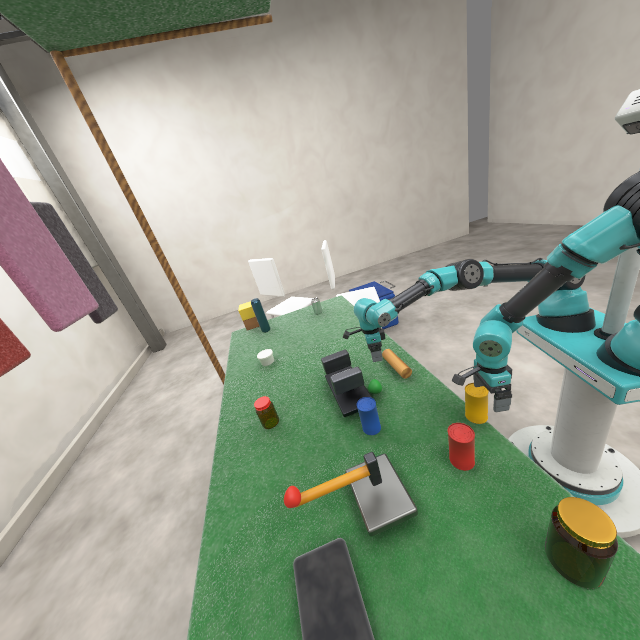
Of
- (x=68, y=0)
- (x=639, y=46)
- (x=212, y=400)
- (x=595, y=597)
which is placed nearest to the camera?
(x=595, y=597)

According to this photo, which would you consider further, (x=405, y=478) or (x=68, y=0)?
(x=68, y=0)

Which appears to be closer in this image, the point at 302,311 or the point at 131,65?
the point at 302,311

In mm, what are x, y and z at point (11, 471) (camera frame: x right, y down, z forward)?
(-2358, 1158, 2004)

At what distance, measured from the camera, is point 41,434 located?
2307mm

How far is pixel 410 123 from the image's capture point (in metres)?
4.604

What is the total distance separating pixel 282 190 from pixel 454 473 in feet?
15.425

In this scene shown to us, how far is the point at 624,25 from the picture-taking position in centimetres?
328.9

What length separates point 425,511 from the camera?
0.694 m

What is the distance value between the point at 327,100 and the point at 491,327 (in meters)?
4.979

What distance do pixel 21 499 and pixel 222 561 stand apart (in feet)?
8.217

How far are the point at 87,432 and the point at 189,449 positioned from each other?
1.300 metres

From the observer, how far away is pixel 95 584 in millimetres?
1429

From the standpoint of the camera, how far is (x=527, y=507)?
2.124 ft

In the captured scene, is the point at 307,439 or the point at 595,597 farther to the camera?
the point at 307,439

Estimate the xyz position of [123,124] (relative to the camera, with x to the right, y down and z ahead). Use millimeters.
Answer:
(-2772, -2758, 3699)

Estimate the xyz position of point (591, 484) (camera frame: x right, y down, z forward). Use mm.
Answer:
(1195, 724, 1154)

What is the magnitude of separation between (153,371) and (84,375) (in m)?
0.735

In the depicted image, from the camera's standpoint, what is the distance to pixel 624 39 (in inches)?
130.92

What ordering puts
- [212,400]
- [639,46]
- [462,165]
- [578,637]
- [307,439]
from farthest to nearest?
[462,165] → [639,46] → [212,400] → [307,439] → [578,637]

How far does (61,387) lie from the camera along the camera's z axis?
2.646 m

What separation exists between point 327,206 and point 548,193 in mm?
3991

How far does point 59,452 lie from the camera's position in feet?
7.895
